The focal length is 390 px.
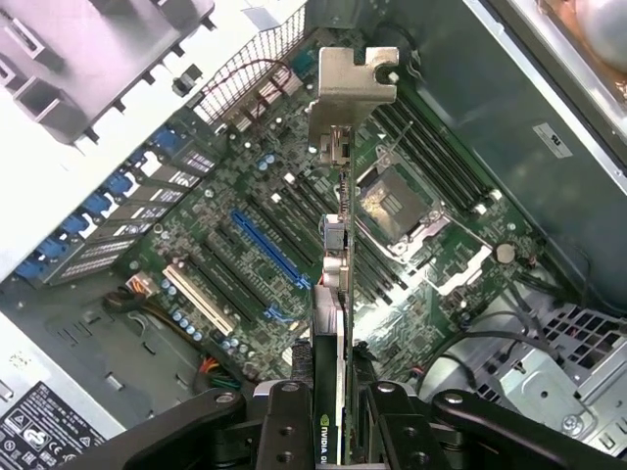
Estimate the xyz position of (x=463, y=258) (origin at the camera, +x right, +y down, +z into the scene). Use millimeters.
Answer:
(150, 19, 383)

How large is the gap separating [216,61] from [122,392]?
0.219m

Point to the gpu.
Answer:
(339, 245)

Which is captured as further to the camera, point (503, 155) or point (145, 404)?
point (503, 155)

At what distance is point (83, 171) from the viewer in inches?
8.54

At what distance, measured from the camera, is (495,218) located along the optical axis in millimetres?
380

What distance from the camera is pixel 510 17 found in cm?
22.2

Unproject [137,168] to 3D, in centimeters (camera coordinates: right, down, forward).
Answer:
(-11.8, -4.7, 25.8)

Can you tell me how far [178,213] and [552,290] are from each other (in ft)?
1.276

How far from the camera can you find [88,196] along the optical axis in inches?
8.61

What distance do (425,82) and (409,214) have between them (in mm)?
122

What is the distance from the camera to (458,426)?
0.312 feet

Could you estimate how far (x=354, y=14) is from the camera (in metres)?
0.293

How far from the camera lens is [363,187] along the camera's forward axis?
37.2 centimetres

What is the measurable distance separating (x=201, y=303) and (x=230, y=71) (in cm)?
20.9

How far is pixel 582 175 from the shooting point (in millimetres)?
264

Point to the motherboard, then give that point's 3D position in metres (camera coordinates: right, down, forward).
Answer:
[411,304], at (0.098, 0.064, 0.382)

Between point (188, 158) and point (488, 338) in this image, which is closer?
point (188, 158)

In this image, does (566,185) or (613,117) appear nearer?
(566,185)
